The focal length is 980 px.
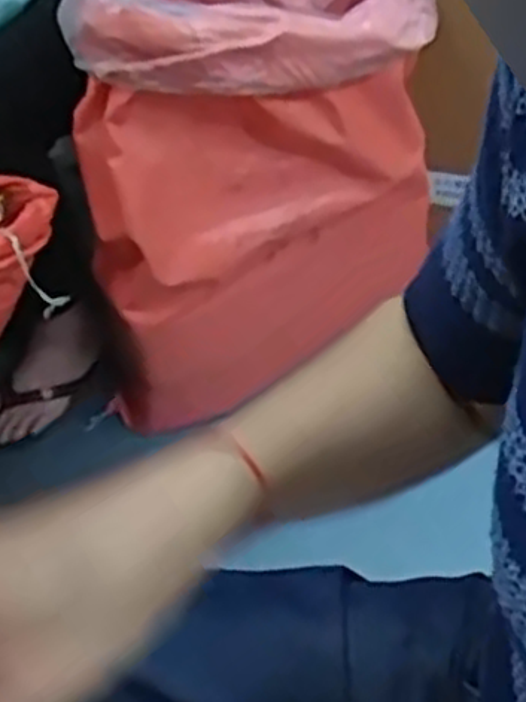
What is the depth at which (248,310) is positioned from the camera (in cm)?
125.0

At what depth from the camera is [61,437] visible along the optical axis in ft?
4.464

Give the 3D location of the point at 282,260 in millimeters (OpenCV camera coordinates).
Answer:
(25, -113, 1222)

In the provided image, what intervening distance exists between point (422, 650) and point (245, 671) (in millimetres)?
105

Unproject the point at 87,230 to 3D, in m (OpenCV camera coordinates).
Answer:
(-0.220, -0.152, 1.255)

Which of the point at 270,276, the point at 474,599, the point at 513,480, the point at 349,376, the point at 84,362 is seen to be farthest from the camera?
the point at 84,362

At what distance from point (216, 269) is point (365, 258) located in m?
0.234

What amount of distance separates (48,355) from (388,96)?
564 mm

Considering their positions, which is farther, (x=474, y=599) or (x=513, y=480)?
(x=474, y=599)

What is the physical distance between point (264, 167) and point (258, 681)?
671 millimetres

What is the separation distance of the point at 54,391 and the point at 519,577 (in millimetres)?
1134

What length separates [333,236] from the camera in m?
1.241

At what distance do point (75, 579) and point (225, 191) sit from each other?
831 mm

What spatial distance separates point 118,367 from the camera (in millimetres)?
1388

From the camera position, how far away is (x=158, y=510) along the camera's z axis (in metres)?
0.334

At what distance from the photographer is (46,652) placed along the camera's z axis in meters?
0.309

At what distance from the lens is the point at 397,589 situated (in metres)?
0.638

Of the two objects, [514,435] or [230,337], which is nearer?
[514,435]

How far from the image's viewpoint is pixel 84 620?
31.3cm

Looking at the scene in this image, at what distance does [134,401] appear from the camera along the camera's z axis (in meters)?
1.350

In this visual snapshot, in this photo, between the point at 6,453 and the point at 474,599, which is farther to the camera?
the point at 6,453

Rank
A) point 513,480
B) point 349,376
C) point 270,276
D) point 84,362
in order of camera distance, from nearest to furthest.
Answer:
point 513,480 → point 349,376 → point 270,276 → point 84,362

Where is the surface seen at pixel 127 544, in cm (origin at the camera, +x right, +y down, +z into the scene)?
(-4.3, 6.2, 32.2)
